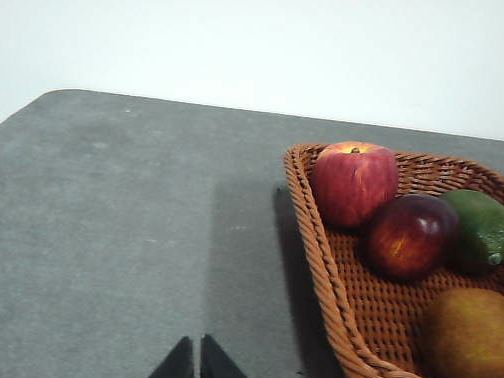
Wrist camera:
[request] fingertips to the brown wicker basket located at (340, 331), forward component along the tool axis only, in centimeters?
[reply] 7.9 cm
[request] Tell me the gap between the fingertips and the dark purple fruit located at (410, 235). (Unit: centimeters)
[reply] 24.0 cm
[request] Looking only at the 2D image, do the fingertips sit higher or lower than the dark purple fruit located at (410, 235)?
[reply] lower
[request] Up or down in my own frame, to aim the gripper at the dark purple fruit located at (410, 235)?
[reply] down
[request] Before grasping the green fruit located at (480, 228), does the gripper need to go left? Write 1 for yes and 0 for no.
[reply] 0
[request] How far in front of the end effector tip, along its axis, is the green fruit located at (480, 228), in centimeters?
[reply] 20.8 cm
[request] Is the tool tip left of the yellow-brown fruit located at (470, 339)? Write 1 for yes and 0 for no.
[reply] 1
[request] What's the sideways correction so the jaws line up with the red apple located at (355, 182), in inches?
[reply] right by 4.8 in
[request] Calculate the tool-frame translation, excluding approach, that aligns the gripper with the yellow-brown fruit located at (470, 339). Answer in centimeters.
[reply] right by 14.3 cm / down by 6.3 cm
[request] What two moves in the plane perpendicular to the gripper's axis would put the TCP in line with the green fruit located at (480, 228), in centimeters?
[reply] right by 20.4 cm / down by 3.7 cm
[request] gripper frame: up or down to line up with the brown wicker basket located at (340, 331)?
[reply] down
